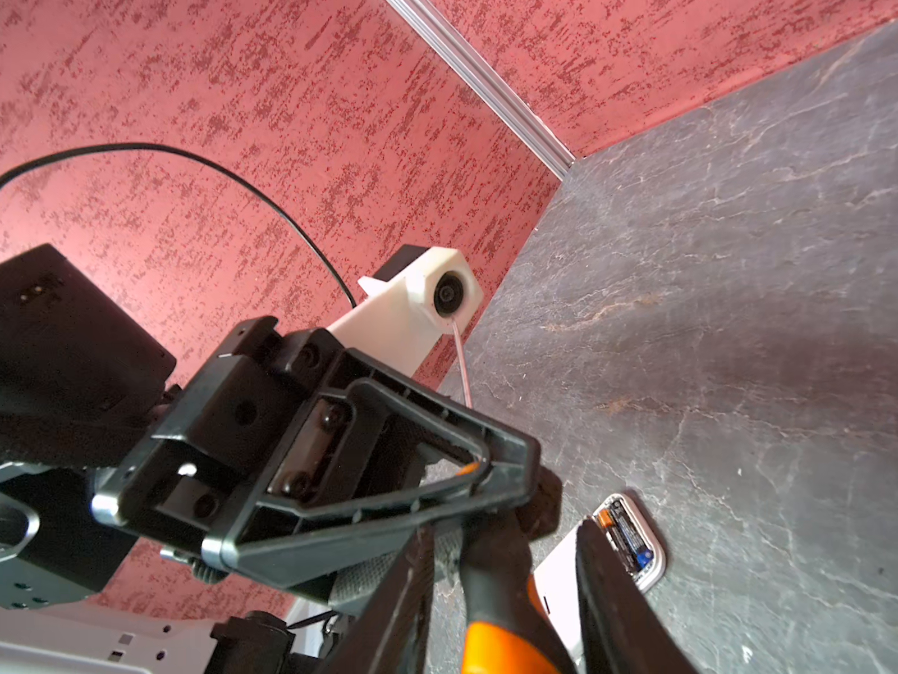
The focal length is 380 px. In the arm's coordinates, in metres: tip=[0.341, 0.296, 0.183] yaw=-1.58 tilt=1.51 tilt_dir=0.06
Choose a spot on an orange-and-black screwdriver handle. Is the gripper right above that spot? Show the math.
Orange-and-black screwdriver handle: at (511, 642)
Spot straight below the gripper: (495, 544)
Gap right in the picture ≈ 0.007 m
Gap up in the picture ≈ -0.022 m
Picture right, in the arm's axes = (cos(yaw), sin(yaw)) = (cos(-1.58), sin(-1.58)) = (-0.009, -1.000)
Picture up, in the arm's axes = (-sin(yaw), cos(yaw)) = (1.000, -0.009)
Move = gap right · picture right + gap up · picture up = 0.007 · (-0.009, -1.000) + (-0.022) · (1.000, -0.009) = (-0.022, -0.007) m
New position = tip + move = (0.341, 0.296) + (-0.022, -0.007) = (0.319, 0.289) m
Distance to move = √((-0.022)² + (-0.007)²) = 0.023 m
Lined up (within 0.02 m)? 0.023 ≥ 0.02, so no
